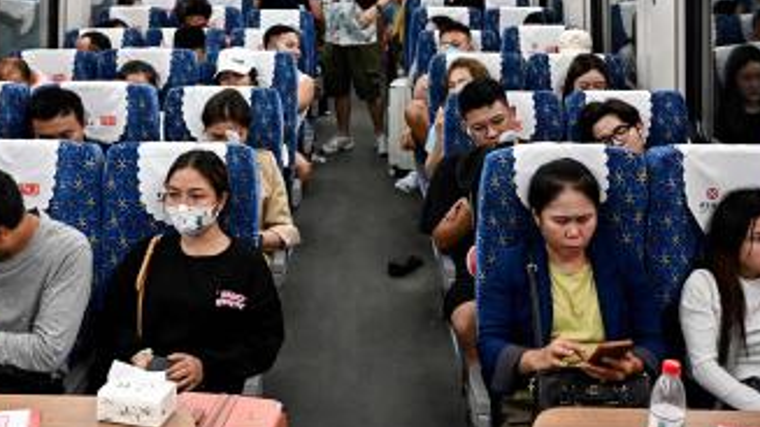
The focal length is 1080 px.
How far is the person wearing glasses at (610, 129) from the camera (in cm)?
496.5
